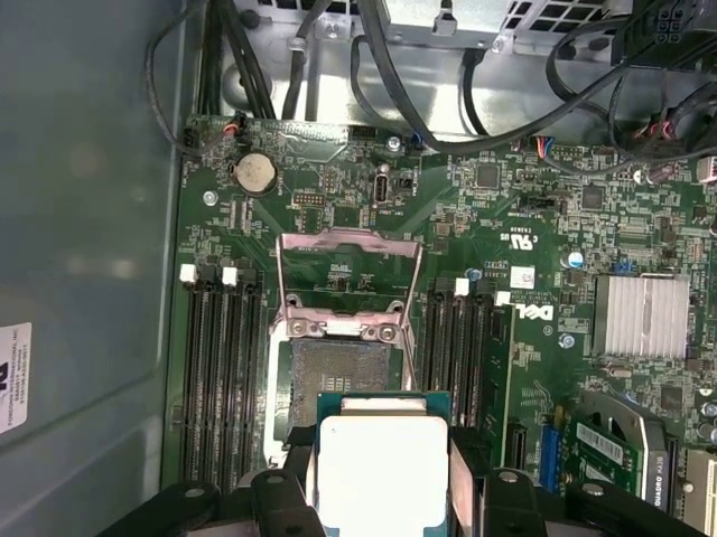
Query: Are the camera and point (320,431) separated by more than 0.1 m? Answer yes or no.
Result: Yes
Query: what is distance between point (195,370) and point (320,431)
Result: Roughly 0.119 m
Query: quick q: point (449,254) farther from cam than point (109,112)? Answer yes or no.
Result: Yes
Query: Tell me the distance between the camera and point (119,200).
Result: Roughly 0.177 m
Query: Say how far point (119,200) is from point (449,254).
Result: Roughly 0.159 m
Query: So how far away from us is point (19,41) in this picture?
Result: Roughly 0.116 m
Query: From the viewpoint of this shot, is point (195,370) under 0.1 m away? Answer yes or no.
Result: No
